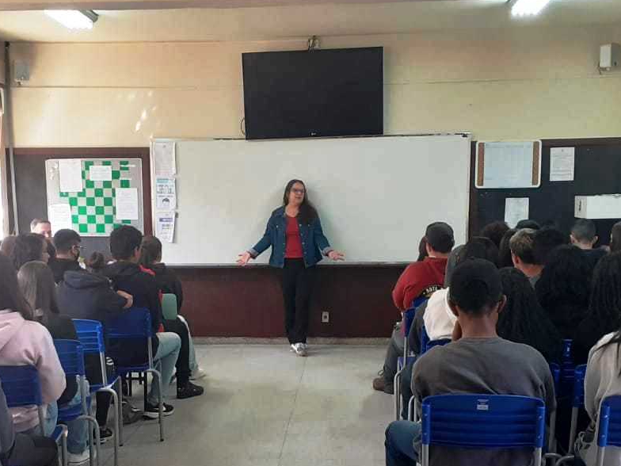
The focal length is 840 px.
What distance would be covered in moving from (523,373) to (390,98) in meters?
5.81

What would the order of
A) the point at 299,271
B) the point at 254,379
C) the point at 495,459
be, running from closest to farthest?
the point at 495,459 → the point at 254,379 → the point at 299,271

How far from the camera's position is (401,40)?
27.8ft

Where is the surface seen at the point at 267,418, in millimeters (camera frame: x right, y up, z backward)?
(-295, -1263, -5661)

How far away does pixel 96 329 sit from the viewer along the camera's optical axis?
178 inches

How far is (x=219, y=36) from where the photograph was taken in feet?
27.5

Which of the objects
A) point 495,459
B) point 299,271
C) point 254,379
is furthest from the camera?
point 299,271

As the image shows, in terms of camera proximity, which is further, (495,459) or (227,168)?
(227,168)

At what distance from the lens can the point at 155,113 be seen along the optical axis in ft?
28.4

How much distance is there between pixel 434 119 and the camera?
8.51 meters

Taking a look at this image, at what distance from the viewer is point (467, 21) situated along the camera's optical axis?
7.95 meters

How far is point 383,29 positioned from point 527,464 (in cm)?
600

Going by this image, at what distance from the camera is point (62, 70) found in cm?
869

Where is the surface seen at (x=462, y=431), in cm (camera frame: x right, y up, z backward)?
(51, -67, -282)

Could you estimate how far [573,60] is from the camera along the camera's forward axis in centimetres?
844

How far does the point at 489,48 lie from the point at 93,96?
156 inches

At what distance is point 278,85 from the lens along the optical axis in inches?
333

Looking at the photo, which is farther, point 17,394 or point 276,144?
point 276,144

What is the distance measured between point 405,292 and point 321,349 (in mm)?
2724

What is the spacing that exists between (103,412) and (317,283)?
3599 millimetres

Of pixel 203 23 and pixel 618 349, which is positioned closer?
pixel 618 349

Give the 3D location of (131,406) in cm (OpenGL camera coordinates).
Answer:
(-129, -124, -592)

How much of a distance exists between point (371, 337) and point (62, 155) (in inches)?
144
